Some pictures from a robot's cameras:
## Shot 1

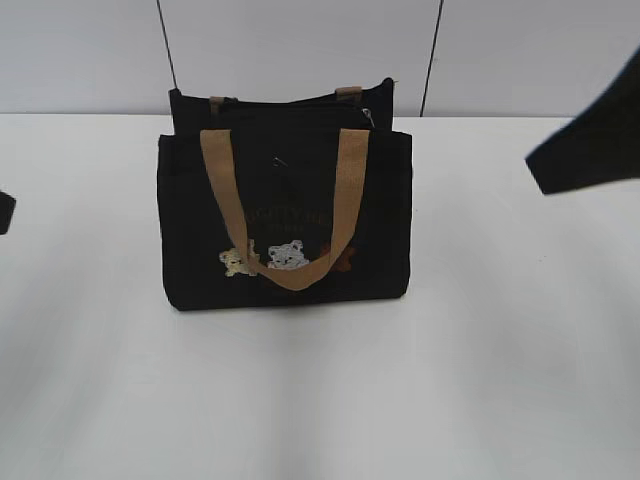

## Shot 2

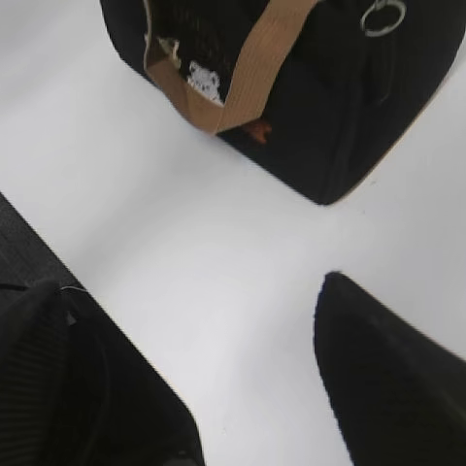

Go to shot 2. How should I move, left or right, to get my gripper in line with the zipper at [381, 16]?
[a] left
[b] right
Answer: [b]
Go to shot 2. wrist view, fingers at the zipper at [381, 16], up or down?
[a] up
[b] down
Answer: [a]
